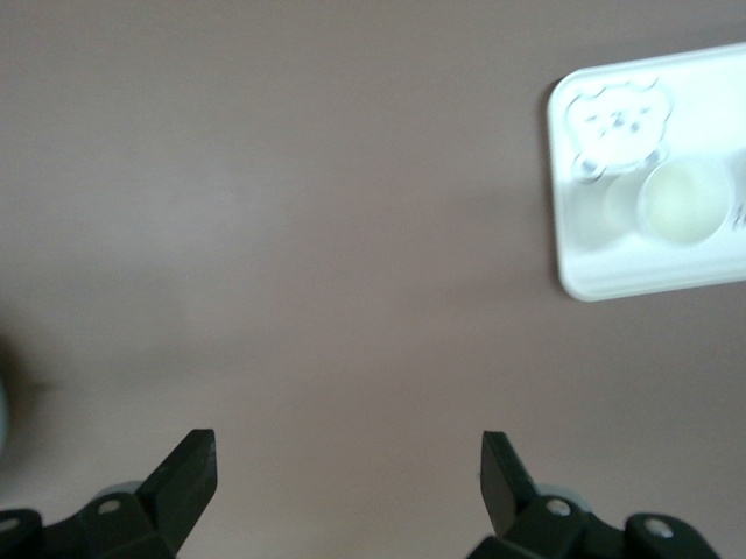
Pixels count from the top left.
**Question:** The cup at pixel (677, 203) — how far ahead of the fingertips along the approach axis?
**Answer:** 0.258 meters

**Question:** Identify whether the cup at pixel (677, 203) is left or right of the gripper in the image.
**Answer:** right

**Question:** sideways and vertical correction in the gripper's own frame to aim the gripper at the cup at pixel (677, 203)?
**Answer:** 0.286 meters to the right / 0.115 meters up

